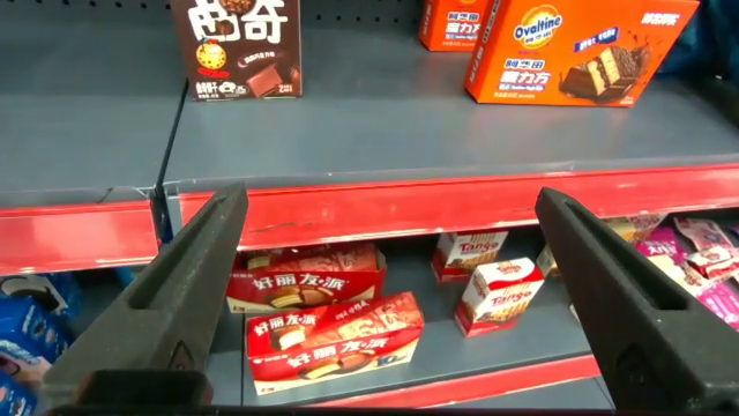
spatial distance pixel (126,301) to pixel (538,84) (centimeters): 35.9
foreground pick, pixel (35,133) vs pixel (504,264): pixel (35,133)
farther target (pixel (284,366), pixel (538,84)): pixel (284,366)
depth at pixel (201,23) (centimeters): 27.3
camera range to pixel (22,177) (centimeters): 23.0
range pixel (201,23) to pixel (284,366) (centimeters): 39.6
